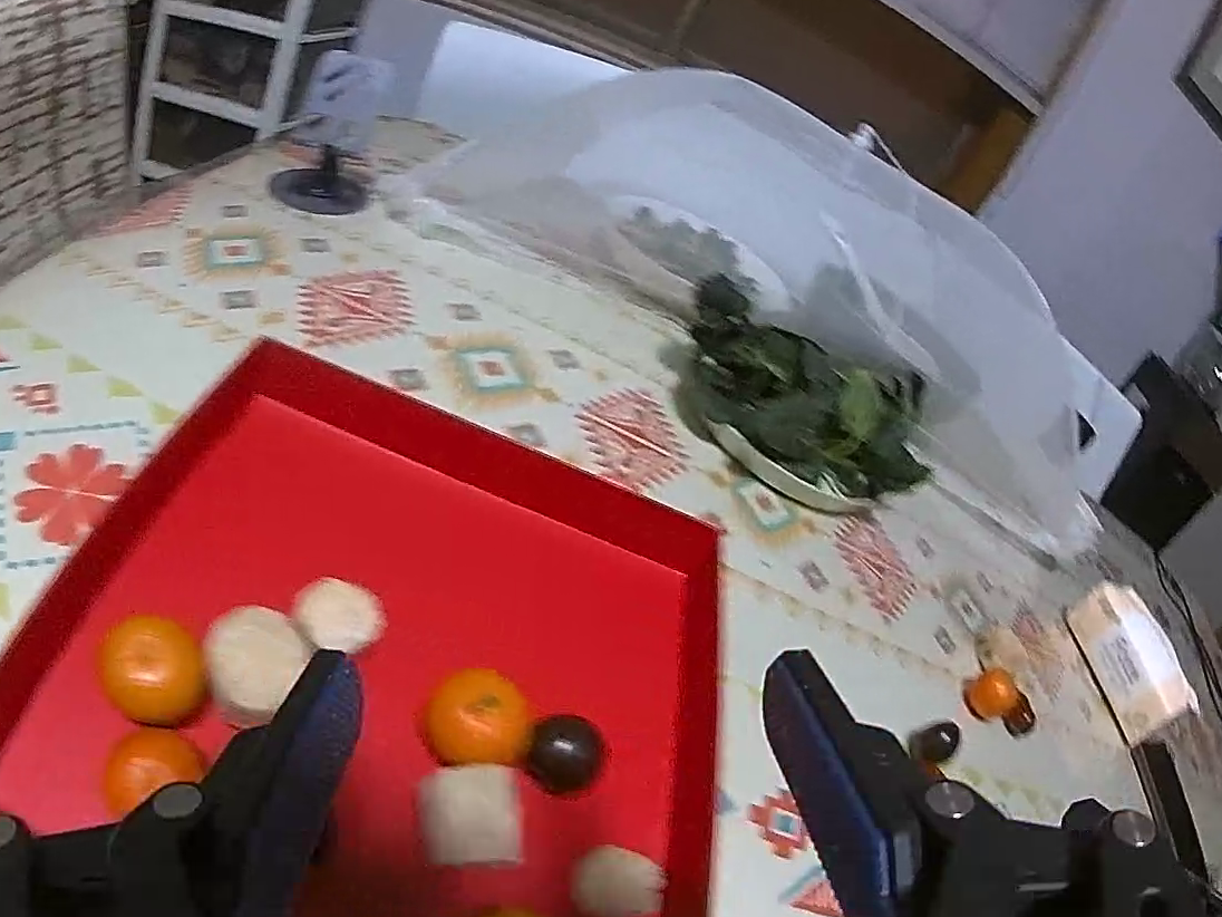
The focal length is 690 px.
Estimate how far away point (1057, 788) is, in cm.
33.5
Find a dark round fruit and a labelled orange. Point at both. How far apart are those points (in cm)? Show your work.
Dark round fruit: at (566, 756), depth ~ 22.0 cm
Labelled orange: at (473, 722), depth ~ 20.9 cm
Difference across the image ~ 3.4 cm
Depth difference = 22.0 - 20.9 = 1.1 cm
Straight-line distance = sqrt(difference across the image**2 + depth difference**2) = sqrt(3.4**2 + 1.1**2) = 3.6 cm
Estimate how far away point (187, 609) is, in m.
0.220
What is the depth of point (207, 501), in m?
0.255
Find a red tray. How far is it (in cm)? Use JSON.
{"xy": [498, 556], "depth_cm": 29.9}
